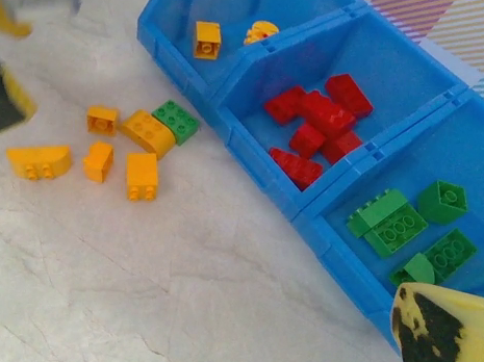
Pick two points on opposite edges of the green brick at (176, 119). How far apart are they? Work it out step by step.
True size ≈ 5.2 cm
Endpoints: (163, 104), (191, 136)
Apparent size = √((191 - 163)² + (136 - 104)²) = 43 px
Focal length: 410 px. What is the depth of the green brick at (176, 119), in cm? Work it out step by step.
Distance = focal length × true size / apparent size = 410 × 5.2 / 43 = 49.6 cm
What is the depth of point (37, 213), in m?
0.413
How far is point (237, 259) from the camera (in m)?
0.417
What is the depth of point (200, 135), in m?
0.496
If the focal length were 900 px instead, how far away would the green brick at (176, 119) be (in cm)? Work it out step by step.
Distance = focal length × true size / apparent size = 900 × 5.2 / 43 = 108.8 cm
